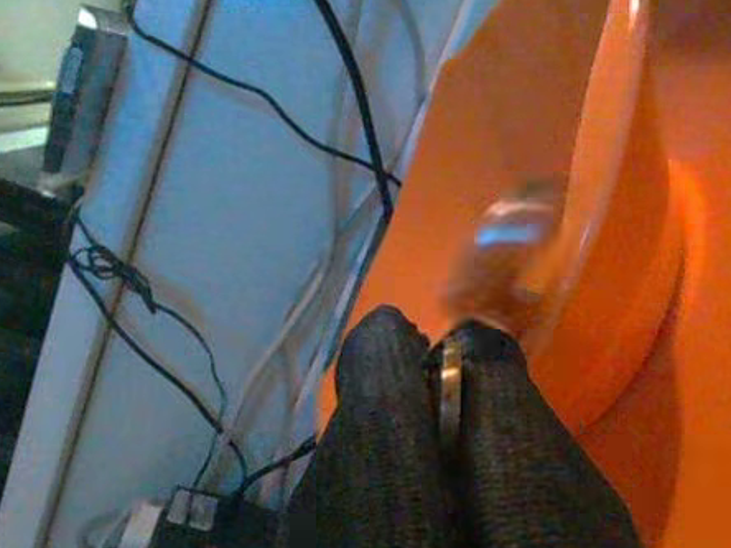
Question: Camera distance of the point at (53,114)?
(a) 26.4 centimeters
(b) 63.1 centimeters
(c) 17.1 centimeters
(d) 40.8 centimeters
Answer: d

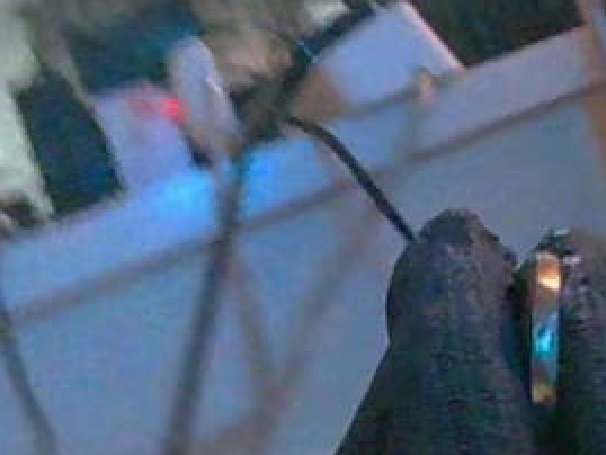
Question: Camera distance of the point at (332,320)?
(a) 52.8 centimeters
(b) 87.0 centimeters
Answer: a

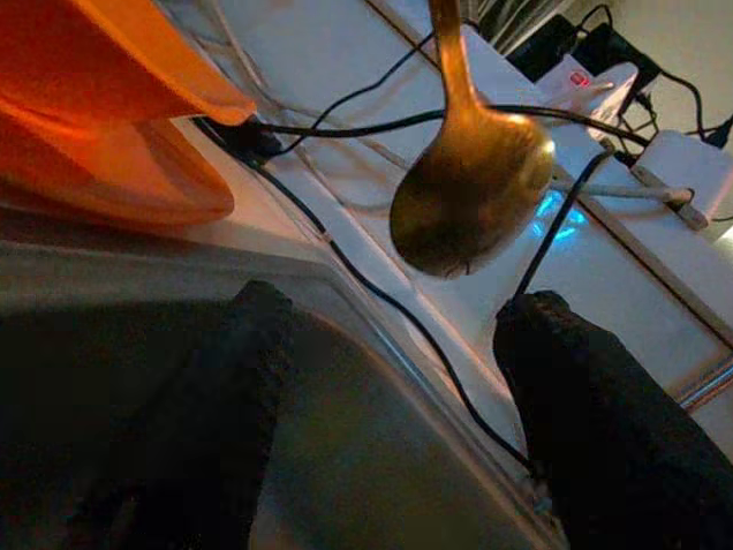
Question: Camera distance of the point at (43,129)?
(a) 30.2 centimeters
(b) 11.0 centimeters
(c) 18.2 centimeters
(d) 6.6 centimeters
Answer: c

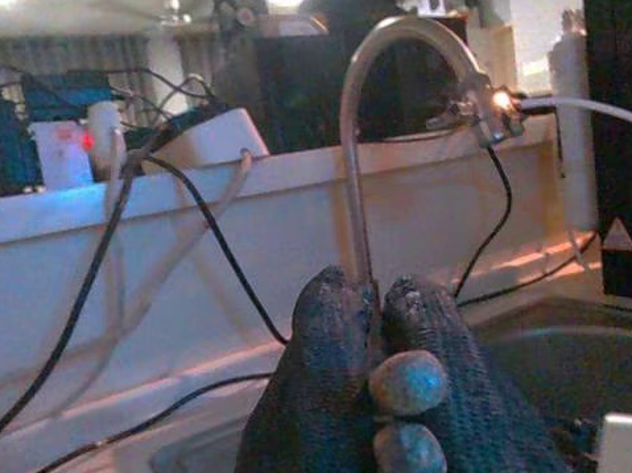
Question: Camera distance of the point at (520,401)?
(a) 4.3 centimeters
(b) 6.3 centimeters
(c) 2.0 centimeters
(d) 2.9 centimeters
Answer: b

